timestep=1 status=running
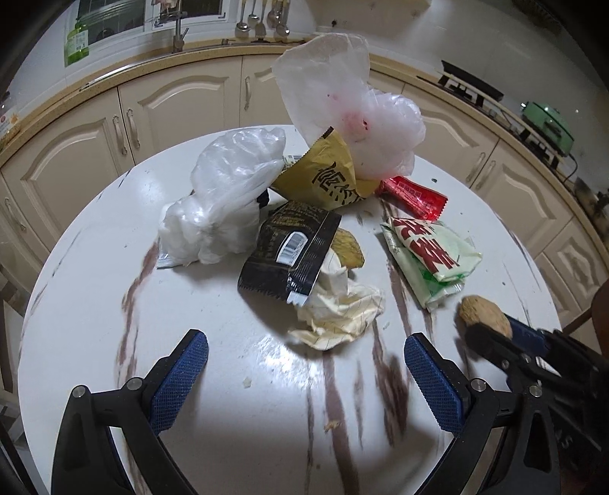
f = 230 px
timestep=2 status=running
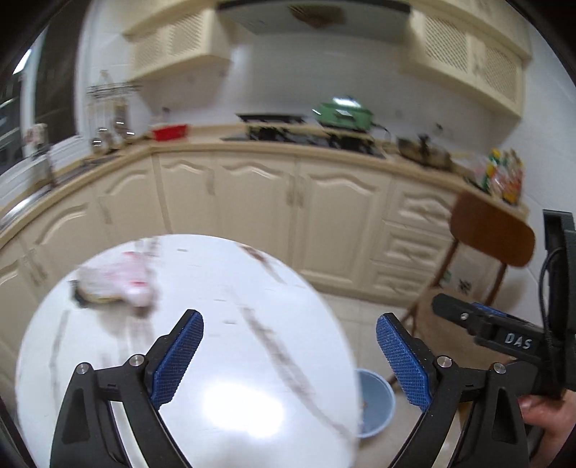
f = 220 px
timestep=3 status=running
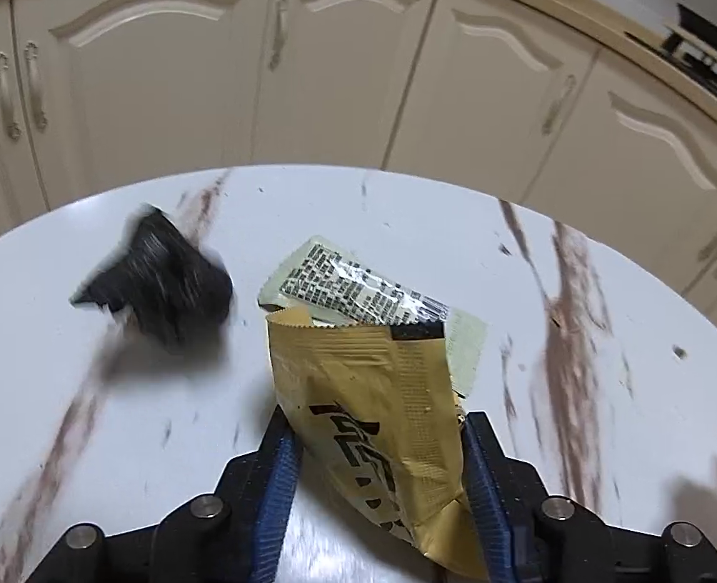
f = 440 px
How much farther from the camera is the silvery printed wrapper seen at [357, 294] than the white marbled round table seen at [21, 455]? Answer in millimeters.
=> About 62 millimetres.
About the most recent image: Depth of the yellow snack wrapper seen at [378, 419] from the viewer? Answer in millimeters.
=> Approximately 93 millimetres.
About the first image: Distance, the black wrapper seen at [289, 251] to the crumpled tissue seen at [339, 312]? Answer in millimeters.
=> I'd say 40 millimetres.
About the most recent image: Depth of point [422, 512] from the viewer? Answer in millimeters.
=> It's about 94 millimetres away.
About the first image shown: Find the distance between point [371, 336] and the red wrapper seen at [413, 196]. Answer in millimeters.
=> Approximately 158 millimetres.
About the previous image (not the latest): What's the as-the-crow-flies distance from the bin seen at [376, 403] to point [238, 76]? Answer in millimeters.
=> I get 2016 millimetres.
